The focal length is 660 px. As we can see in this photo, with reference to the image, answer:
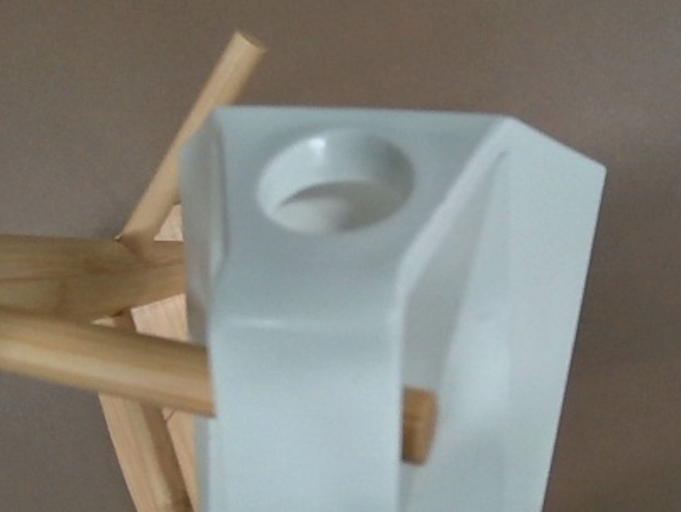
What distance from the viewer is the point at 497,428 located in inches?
4.95

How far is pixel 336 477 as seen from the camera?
9.4 centimetres

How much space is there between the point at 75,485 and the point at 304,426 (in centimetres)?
32.3

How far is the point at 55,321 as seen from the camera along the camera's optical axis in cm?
10.0

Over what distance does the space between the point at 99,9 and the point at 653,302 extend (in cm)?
34.0

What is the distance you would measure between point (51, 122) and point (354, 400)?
322mm

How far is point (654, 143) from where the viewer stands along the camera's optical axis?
367 millimetres

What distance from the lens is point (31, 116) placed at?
36.2 cm

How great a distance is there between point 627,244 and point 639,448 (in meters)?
0.123

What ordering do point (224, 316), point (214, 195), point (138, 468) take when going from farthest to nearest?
point (138, 468) > point (214, 195) > point (224, 316)

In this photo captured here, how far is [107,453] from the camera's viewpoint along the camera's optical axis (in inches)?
14.33

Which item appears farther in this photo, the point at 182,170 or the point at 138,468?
the point at 138,468

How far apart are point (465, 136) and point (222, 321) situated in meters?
0.054

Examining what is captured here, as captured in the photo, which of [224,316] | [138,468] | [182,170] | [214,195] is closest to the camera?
[224,316]

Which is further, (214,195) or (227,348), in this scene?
(214,195)

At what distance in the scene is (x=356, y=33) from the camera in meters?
0.364

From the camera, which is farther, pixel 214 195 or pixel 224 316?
pixel 214 195

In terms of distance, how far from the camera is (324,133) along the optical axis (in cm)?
11.4

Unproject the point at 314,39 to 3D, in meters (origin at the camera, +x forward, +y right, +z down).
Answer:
(0.364, -0.013, -0.114)

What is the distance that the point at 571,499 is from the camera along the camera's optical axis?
36.8 cm

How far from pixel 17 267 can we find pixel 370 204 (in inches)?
2.98

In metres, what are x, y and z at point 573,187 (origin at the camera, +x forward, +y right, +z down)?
(0.134, 0.048, -0.014)

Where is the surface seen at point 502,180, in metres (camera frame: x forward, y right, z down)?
(0.115, 0.029, -0.013)
